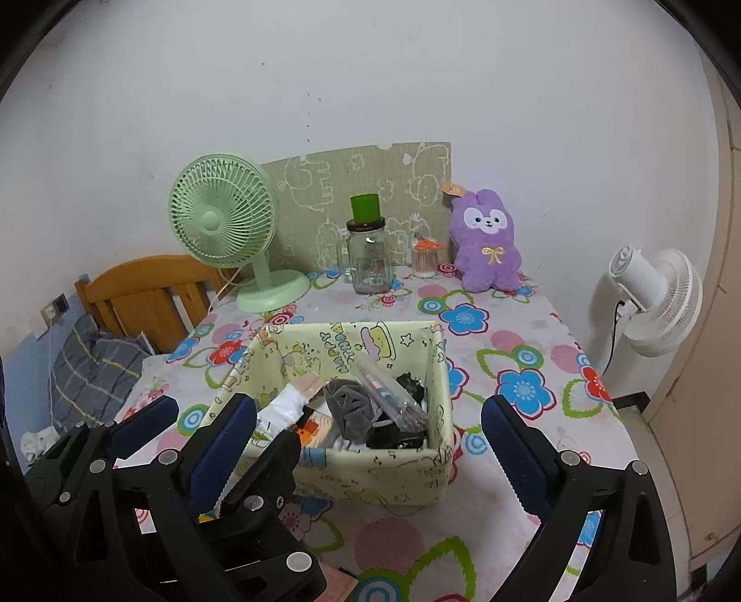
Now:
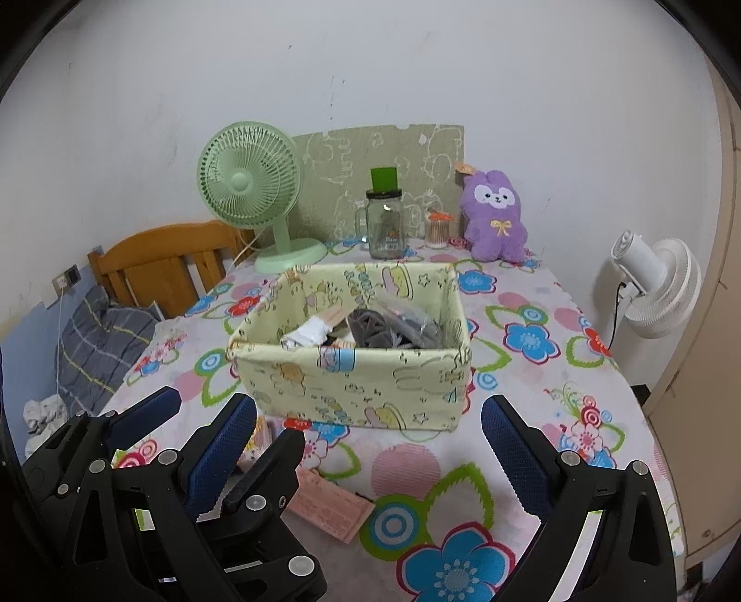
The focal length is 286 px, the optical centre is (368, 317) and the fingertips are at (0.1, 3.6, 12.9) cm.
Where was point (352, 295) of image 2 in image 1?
[330, 356]
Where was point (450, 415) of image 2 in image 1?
[433, 495]
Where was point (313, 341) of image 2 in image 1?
[288, 419]
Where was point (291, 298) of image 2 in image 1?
[265, 361]
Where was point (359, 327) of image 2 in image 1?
[336, 403]
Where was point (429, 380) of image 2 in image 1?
[407, 475]
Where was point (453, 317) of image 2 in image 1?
[436, 397]
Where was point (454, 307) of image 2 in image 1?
[438, 383]
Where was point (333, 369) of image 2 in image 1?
[305, 465]
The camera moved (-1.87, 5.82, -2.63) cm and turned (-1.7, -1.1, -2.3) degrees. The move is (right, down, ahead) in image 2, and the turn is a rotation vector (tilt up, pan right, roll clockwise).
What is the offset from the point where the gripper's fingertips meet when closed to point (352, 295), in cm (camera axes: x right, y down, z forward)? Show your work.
In image 1: (330, 356)
Lens distortion: small
Without the rotation = (330, 356) rotated by (1.7, 1.1, 2.3) degrees = (334, 346)
Disparity in y = 346 − 295 = 51 px
Pixels from centre = 346 − 317 = 29 px
Depth = (focal length × move down − pixels from centre × move ahead) ÷ disparity = (286 × 5.82 − 29 × (-2.63)) ÷ 51 = (1664.52 − (-76.27)) ÷ 51 = 1740.79 ÷ 51 = 34.1 cm
Right of the camera = (x − centre x) × depth ÷ focal length = (352 − 368) × 34.1 ÷ 286 = -1.9 cm
Down from the camera = (y − centre y) × depth ÷ focal length = (295 − 317) × 34.1 ÷ 286 = -2.6 cm
From the fingertips = (right, down, depth) − fingertips = (-1.9, -2.6, 34.1) − (0.1, 3.6, 12.9) = (-2.0, -6.2, 21.2) cm
Would closing now pinch that exact spot? no
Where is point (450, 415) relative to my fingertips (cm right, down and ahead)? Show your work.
In image 1: (433, 495)
Lens distortion: too large to triangulate
Estimated depth ≈ 22.5 cm
Right of the camera ≈ 6.9 cm
Down from the camera ≈ 8.3 cm
From the fingertips = (right, down, depth) − fingertips = (6.9, 8.3, 22.5) − (0.1, 3.6, 12.9) = (6.8, 4.7, 9.6) cm
Would closing now pinch that exact spot? no
